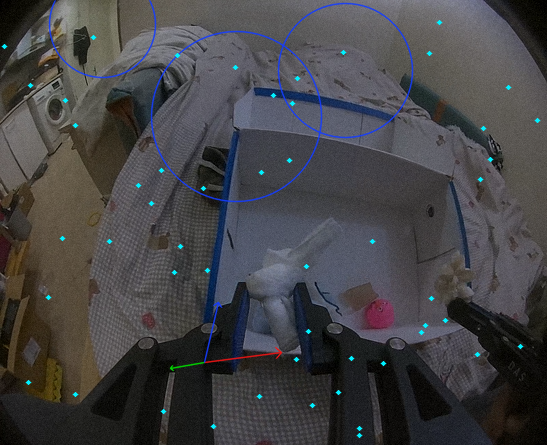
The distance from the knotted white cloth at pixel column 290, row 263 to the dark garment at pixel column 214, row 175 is 0.305 m.
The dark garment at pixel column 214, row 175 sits 0.370 m from the camera.
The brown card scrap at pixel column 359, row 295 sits 0.280 m from the camera.
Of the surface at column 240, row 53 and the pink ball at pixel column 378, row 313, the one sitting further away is the surface at column 240, row 53.
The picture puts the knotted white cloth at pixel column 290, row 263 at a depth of 0.117 m.
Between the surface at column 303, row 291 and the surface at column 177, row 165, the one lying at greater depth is the surface at column 177, row 165.
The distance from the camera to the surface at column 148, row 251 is 0.293 m.
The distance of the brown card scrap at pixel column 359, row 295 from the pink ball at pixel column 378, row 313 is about 0.041 m.
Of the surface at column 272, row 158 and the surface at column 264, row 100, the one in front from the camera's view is the surface at column 272, row 158.
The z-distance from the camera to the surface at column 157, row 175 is 0.346 m.
